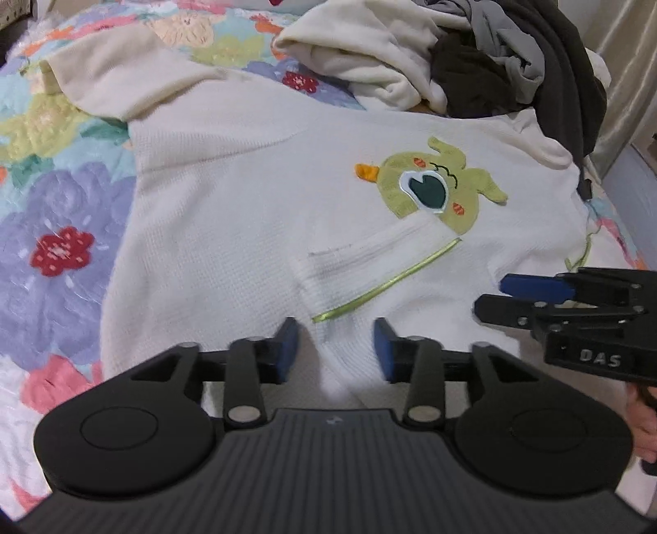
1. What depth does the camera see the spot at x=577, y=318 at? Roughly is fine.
The camera is 0.12 meters from the spot at x=577, y=318.
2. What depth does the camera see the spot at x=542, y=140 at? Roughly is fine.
The camera is 0.41 meters from the spot at x=542, y=140.
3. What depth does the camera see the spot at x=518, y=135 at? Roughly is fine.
The camera is 0.40 meters from the spot at x=518, y=135.
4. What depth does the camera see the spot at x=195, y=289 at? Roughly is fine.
The camera is 0.15 meters from the spot at x=195, y=289.
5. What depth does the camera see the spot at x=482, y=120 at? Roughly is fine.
The camera is 0.38 meters from the spot at x=482, y=120.
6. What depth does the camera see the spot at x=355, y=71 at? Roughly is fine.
The camera is 0.33 meters from the spot at x=355, y=71.
